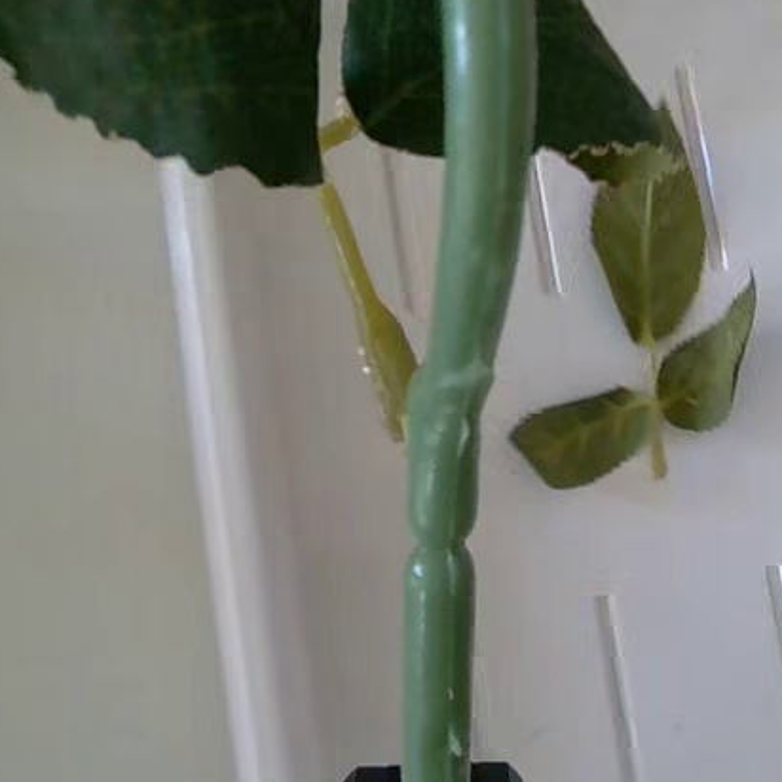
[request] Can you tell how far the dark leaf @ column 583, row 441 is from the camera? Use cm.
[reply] About 23.9 centimeters
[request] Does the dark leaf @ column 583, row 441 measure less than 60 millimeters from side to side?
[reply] Yes
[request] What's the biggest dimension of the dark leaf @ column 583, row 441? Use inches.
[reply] About 1.6 inches
